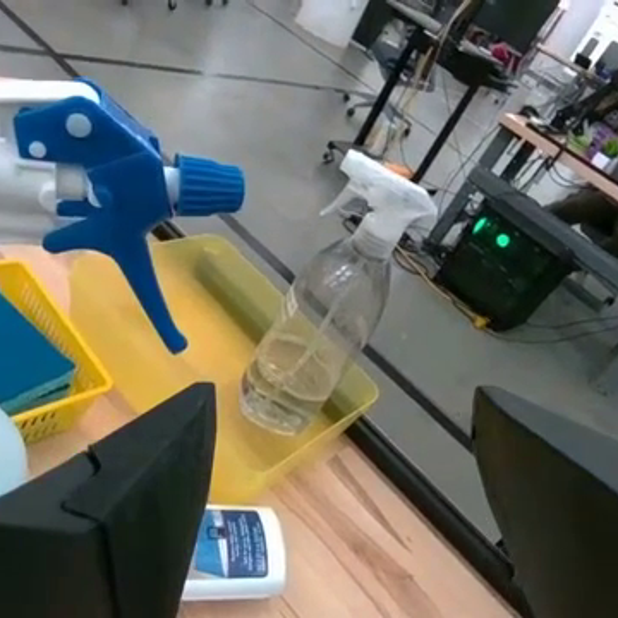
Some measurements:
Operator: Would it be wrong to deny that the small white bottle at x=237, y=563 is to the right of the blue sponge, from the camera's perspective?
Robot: yes
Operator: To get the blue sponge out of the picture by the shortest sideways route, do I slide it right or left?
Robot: left
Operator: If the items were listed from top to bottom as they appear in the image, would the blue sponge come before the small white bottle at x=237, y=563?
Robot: yes
